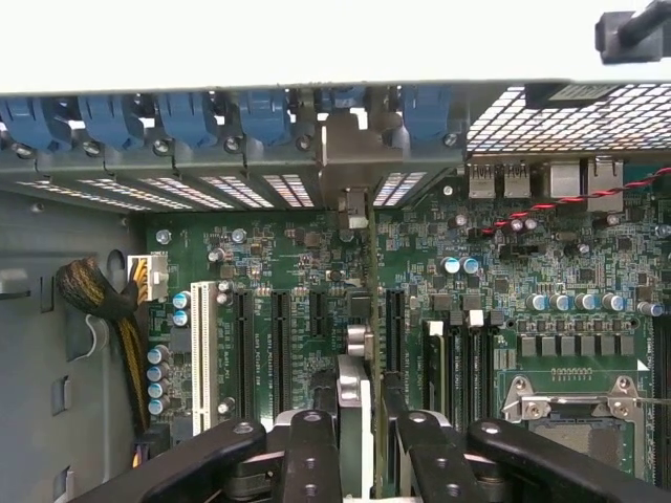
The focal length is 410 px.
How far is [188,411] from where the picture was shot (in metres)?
0.22

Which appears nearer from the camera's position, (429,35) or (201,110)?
(429,35)

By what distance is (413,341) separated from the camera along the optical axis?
22.3 cm

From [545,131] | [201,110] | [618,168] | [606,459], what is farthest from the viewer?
[606,459]

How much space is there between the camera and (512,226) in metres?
0.21

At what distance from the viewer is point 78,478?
178 millimetres

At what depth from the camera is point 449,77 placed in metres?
0.07

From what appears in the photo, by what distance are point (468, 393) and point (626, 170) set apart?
141 millimetres

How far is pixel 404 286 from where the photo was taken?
223 millimetres

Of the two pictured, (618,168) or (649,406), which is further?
(649,406)

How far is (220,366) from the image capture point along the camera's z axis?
8.80 inches

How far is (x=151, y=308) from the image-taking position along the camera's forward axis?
22.5 centimetres

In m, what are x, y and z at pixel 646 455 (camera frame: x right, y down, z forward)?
(0.168, 0.107, 0.220)

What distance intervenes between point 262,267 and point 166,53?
0.16 metres

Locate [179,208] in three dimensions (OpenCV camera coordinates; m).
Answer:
(-0.078, -0.025, 0.207)

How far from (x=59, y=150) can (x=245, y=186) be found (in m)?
0.06

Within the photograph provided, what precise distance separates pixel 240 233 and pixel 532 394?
18.0 centimetres
